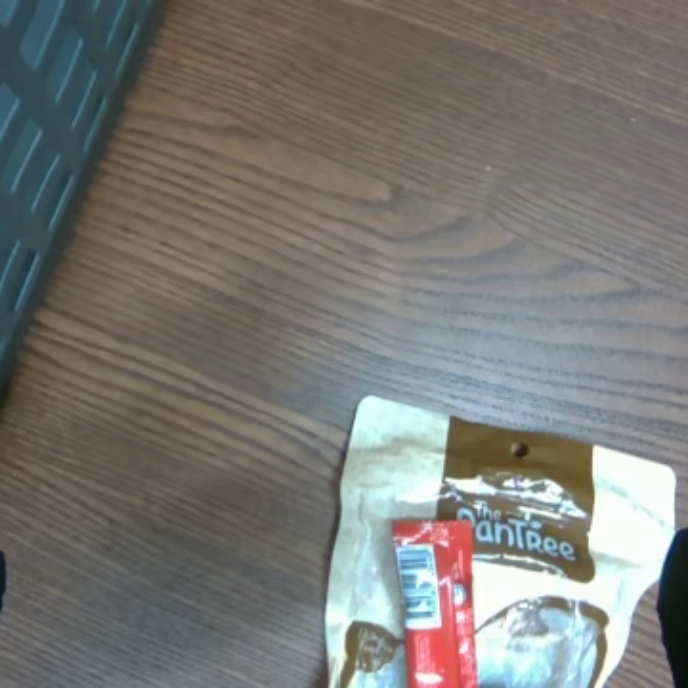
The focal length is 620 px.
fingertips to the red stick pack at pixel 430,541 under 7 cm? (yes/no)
no
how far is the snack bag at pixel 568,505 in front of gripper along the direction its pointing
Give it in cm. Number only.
14.7
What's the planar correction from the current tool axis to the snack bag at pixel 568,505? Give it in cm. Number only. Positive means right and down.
11.1, 11.4
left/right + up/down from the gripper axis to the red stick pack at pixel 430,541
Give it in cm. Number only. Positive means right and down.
4.6, 11.6
